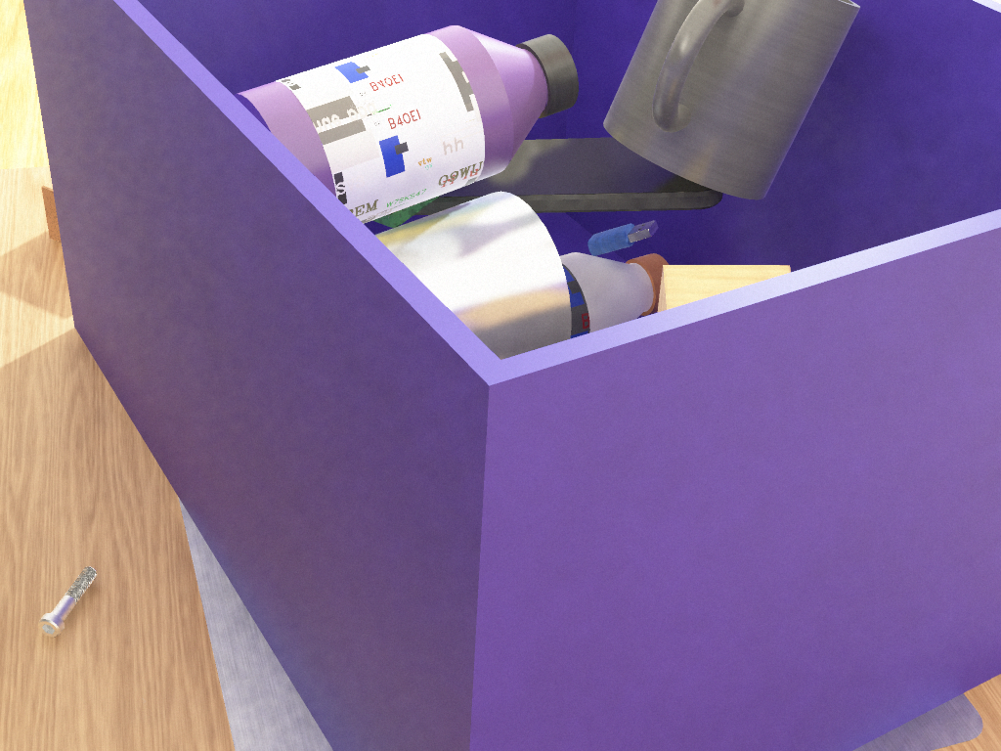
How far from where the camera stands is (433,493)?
0.35m

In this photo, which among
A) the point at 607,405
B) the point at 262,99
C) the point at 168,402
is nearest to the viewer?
the point at 607,405

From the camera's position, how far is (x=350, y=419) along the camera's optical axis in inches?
15.13

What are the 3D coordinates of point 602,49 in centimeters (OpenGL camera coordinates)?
(5.5, 17.7, -74.3)

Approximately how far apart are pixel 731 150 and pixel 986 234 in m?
0.17

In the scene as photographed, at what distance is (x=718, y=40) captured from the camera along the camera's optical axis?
518 millimetres

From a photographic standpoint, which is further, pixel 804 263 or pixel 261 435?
pixel 804 263

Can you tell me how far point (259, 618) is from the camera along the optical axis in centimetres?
53.3

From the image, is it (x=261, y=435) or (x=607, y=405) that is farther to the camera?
(x=261, y=435)

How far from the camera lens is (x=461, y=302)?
0.53 m

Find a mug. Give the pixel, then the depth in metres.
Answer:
(726, 86), 0.522 metres

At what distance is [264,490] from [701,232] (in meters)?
0.32

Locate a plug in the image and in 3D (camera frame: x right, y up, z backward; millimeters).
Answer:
[620,238], at (59, 68, -674)

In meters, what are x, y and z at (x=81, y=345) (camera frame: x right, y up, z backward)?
(-0.211, 0.015, -0.690)

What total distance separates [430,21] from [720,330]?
423mm

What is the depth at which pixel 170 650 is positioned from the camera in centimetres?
52.7

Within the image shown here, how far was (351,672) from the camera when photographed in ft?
1.47

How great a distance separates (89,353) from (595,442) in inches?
16.61

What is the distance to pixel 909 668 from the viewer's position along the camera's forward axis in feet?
1.61
